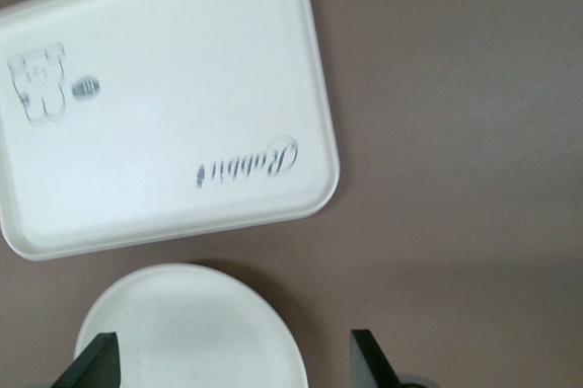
Aligning with the tray at column 157, row 102. Lateral correction? Vertical correction?
[A] right by 7 cm, down by 12 cm
[B] left by 7 cm, down by 12 cm
[C] right by 7 cm, up by 12 cm
[D] left by 7 cm, up by 12 cm
D
Along the hand's up/down axis, how far is the plate at column 193, row 356 from the gripper's pointing line?
[A] up by 9 cm
[B] down by 9 cm
B
The plate at column 193, row 356, relative to the gripper: left side or right side?
[A] right
[B] left
B
